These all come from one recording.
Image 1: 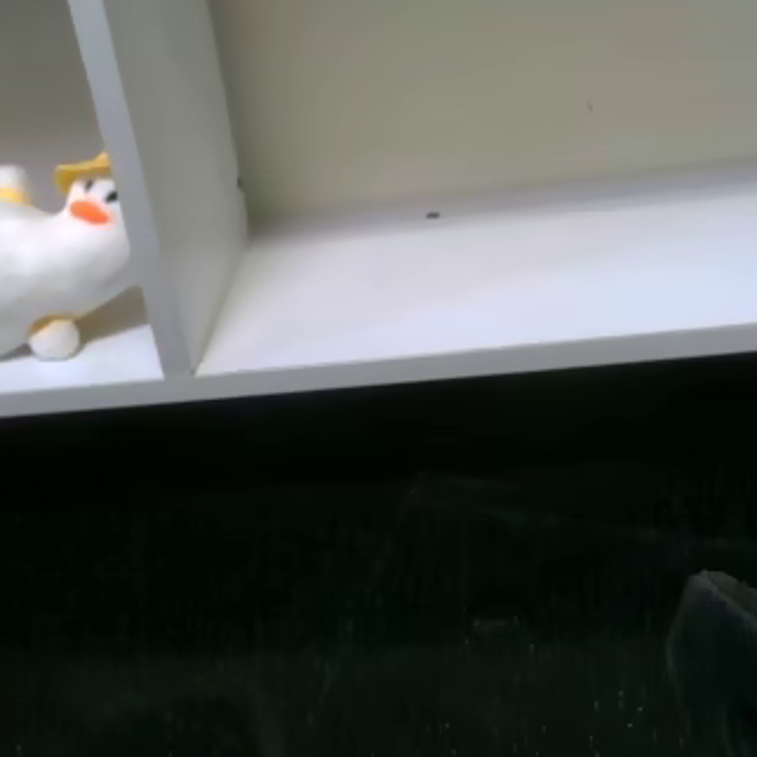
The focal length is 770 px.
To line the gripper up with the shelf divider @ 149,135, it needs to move 6 cm left.
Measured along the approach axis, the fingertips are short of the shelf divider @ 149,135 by 22 cm.
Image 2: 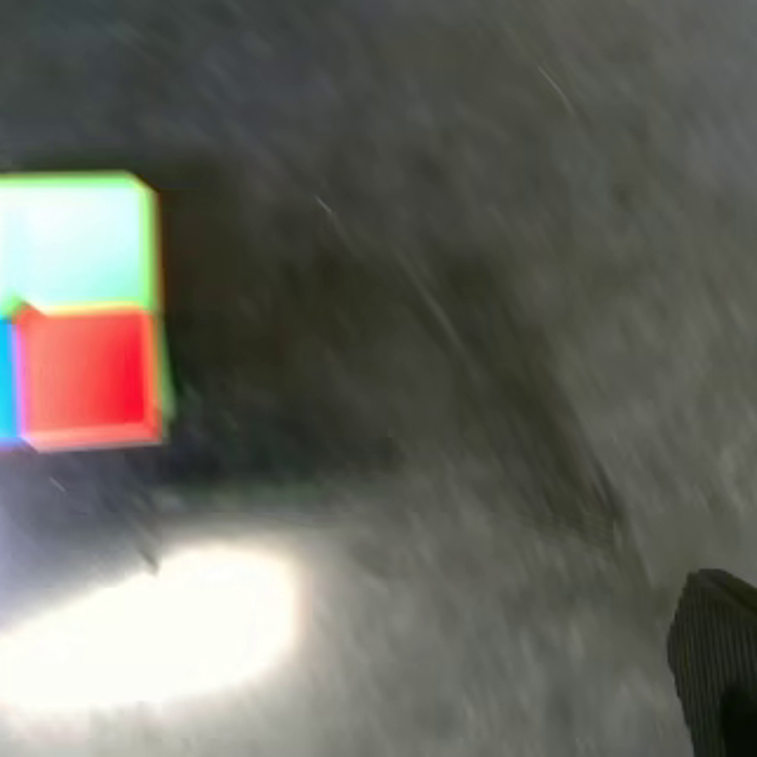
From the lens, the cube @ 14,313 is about 14 cm away.
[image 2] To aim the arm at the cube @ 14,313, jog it 6 cm left and 1 cm up.
